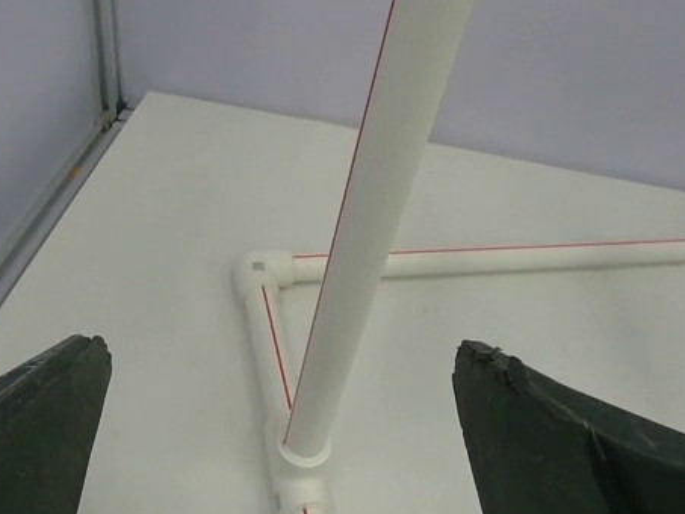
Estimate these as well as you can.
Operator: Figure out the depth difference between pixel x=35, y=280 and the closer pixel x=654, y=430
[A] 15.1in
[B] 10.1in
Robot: [A] 15.1in
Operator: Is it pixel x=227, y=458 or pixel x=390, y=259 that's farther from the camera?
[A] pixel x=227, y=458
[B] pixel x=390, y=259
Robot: [B] pixel x=390, y=259
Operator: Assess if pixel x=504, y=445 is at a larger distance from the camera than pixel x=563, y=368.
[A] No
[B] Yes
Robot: [A] No
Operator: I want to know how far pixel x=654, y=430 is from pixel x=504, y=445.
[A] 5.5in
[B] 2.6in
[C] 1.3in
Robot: [C] 1.3in
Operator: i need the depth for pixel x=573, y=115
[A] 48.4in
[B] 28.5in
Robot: [B] 28.5in
